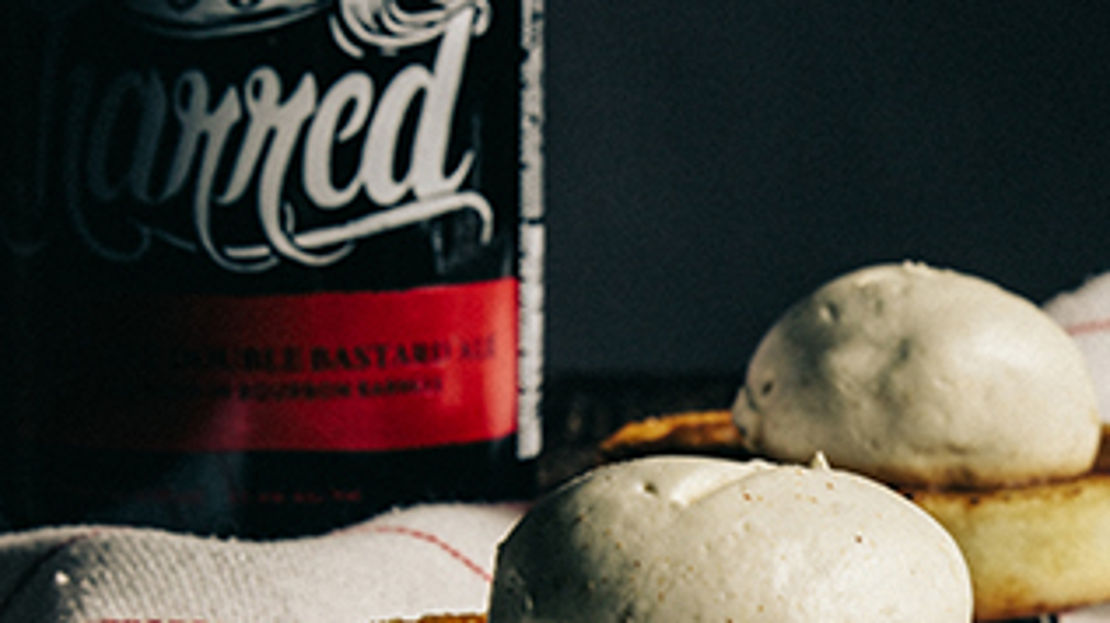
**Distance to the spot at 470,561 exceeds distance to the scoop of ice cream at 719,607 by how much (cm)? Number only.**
11.8

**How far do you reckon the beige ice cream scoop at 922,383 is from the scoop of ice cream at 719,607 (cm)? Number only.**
12.1

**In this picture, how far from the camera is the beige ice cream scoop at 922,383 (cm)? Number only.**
43.8

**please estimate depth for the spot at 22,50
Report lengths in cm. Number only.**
43.9

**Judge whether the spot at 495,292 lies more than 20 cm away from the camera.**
yep

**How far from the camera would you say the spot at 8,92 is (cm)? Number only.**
44.3

